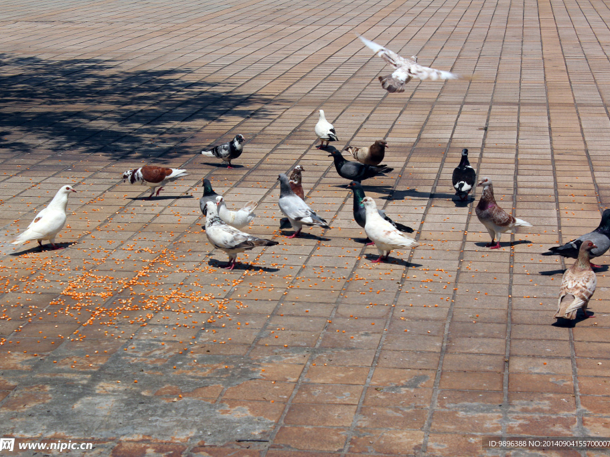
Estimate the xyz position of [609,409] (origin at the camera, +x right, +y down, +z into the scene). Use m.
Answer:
(2.38, 1.42, 5.68)

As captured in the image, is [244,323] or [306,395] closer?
[306,395]

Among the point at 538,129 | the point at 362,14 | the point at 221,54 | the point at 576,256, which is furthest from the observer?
the point at 362,14

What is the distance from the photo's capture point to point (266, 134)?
47.5 feet

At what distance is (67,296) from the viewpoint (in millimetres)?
7848

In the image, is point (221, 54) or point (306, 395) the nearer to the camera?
point (306, 395)

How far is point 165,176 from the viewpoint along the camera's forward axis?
11.0m

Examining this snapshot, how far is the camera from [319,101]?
17.0m

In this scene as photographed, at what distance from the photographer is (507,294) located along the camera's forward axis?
7843 mm

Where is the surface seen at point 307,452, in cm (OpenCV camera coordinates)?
(2, 162, 523)

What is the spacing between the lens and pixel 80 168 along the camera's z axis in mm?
12489

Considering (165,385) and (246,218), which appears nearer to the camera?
(165,385)

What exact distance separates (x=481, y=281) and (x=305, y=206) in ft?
8.07

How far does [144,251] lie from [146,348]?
2.50 metres

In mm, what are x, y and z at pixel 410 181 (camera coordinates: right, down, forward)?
(1721, -763, 11801)

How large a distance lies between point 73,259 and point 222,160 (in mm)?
4255

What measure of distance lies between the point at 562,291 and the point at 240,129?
908 cm

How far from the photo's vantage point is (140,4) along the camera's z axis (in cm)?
3273

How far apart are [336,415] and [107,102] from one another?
13.3m

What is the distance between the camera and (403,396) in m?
5.93

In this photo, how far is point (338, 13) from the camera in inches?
1178

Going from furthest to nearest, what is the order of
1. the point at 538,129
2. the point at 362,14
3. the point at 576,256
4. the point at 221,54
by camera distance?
the point at 362,14 → the point at 221,54 → the point at 538,129 → the point at 576,256

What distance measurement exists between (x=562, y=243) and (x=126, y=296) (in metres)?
5.35
